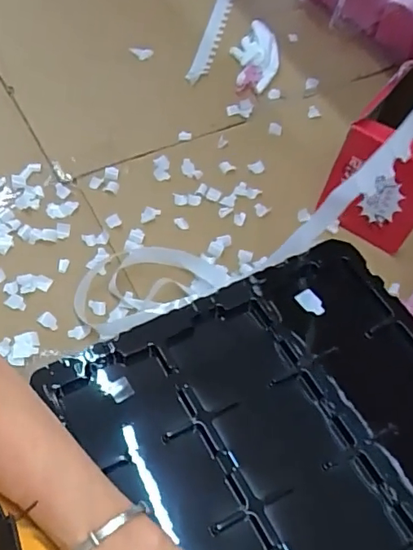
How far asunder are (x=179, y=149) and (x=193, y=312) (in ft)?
1.235

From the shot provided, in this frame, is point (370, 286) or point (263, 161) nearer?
point (370, 286)

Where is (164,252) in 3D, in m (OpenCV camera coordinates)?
(-0.053, -0.026, 0.646)

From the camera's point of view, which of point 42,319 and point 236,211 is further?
point 236,211

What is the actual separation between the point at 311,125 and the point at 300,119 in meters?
0.020

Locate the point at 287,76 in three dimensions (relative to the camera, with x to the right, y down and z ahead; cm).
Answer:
(12.8, -31.7, 91.2)

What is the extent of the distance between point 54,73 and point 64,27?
0.087 metres

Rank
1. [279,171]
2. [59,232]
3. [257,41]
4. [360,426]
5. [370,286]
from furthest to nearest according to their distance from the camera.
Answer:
1. [257,41]
2. [279,171]
3. [59,232]
4. [370,286]
5. [360,426]

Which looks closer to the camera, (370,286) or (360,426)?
(360,426)

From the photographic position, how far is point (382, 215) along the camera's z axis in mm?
685

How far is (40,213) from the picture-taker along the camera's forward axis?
2.317 feet

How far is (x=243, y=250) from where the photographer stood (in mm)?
691

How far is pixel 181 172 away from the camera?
76.5cm

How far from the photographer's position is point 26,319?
0.621m

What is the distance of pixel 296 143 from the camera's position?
2.678 feet

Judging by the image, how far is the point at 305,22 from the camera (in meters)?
1.004

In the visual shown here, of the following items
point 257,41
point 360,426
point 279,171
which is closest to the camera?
point 360,426

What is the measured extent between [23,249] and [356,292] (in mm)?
413

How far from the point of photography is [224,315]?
1.613 feet

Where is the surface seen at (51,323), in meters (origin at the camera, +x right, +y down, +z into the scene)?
(-0.184, 0.059, 0.610)

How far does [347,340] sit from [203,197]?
336 mm

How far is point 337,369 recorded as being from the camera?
18.33 inches

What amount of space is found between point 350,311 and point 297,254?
0.251 ft
